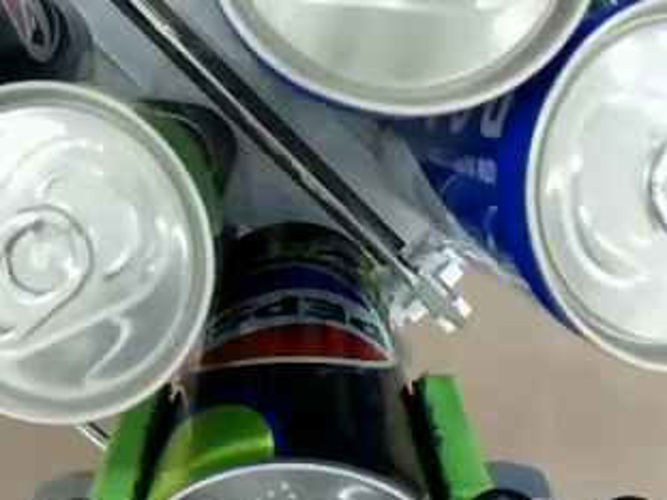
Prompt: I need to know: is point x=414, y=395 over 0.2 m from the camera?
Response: no

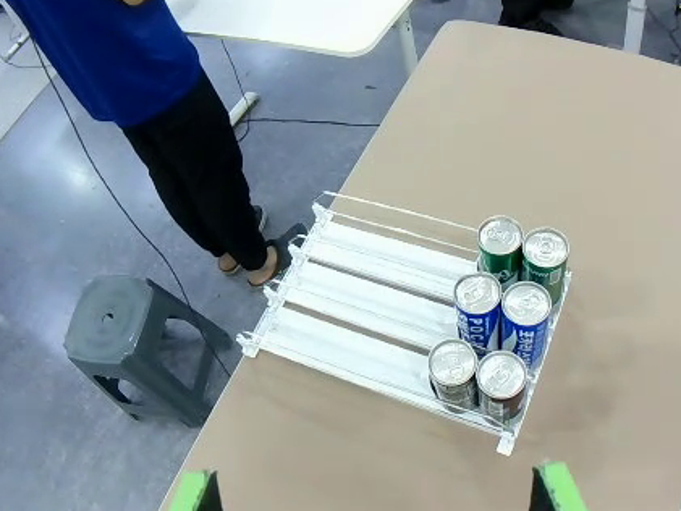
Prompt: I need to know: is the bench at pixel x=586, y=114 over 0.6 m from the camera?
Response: yes

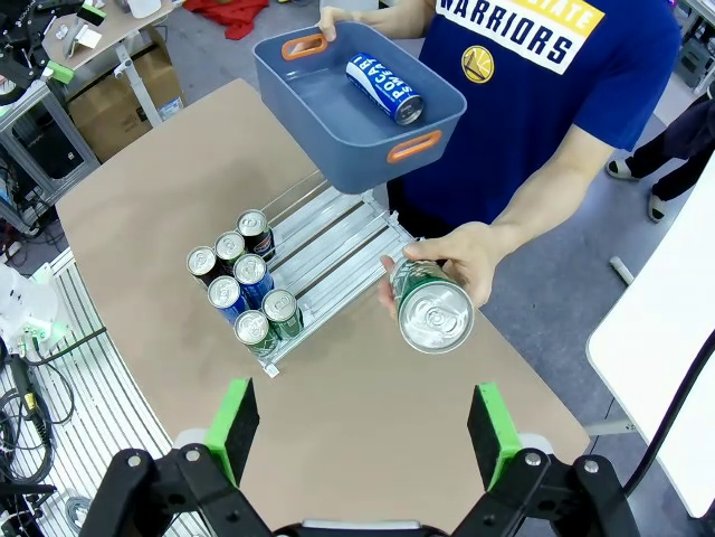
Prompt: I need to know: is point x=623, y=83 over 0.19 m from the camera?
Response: yes

